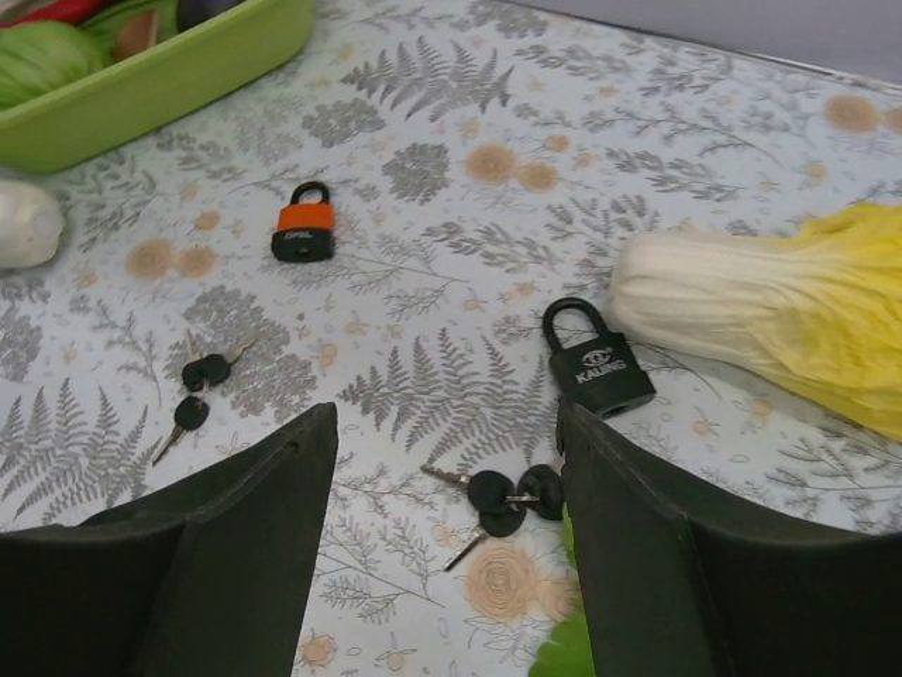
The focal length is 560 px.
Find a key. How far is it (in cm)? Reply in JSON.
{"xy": [192, 412], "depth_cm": 38.9}
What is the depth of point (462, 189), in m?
0.45
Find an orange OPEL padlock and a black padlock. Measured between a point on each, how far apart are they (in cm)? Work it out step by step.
Orange OPEL padlock: pixel (305, 233), depth ≈ 41.4 cm
Black padlock: pixel (599, 374), depth ≈ 35.2 cm
Difference in the image plane ≈ 22.8 cm
Depth difference = 41.4 − 35.2 = 6.2 cm
Distance = √(difference in the image plane² + depth difference²) = √(22.8² + 6.2²) = 23.6 cm
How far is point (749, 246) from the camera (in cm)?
32.2
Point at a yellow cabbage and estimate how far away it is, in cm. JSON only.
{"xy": [804, 309], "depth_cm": 30.2}
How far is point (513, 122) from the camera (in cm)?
46.7
